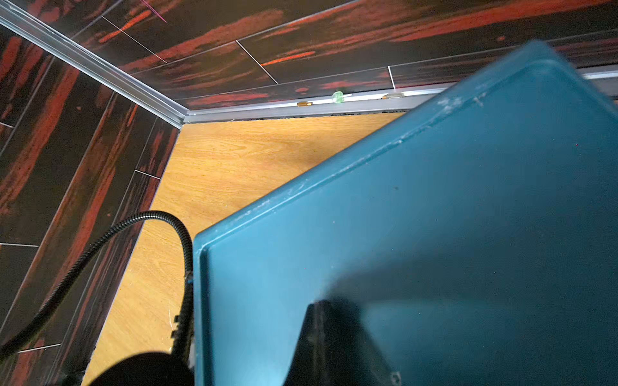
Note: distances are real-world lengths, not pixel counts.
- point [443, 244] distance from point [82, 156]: 79.4 cm
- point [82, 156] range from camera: 55.2 cm
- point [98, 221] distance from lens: 59.4 cm
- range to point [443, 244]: 8.2 cm
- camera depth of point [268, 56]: 36.7 cm
